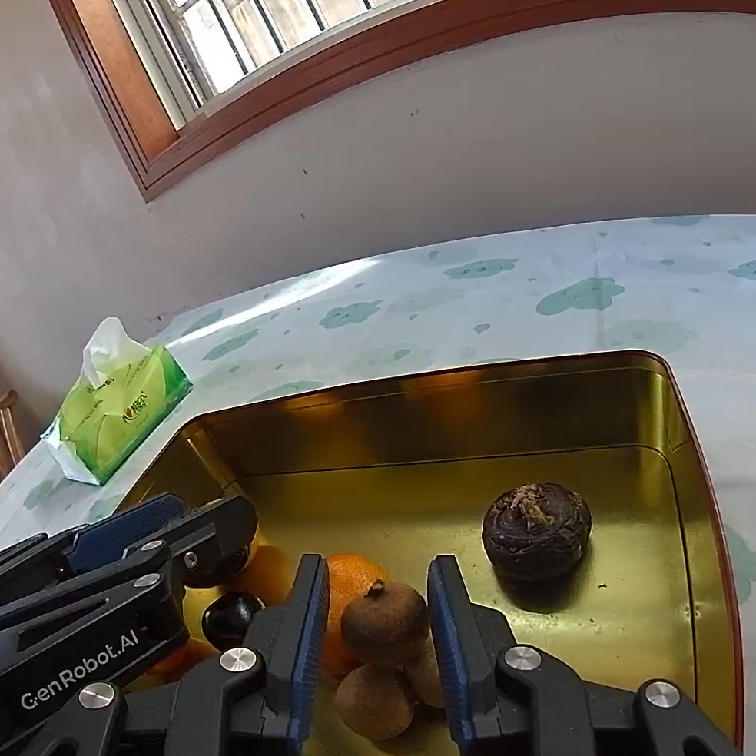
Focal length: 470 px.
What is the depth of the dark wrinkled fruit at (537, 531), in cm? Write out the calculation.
Physical size ≈ 3.4 cm
Endpoints: (537, 482), (537, 585)
Size in pixels = 585 - 482 = 103 px
Depth = focal length · physical size / size in pixels = 470 · 3.4 / 103 = 15.5 cm
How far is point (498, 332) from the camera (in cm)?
29.4
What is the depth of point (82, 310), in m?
1.124
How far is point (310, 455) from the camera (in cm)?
23.9
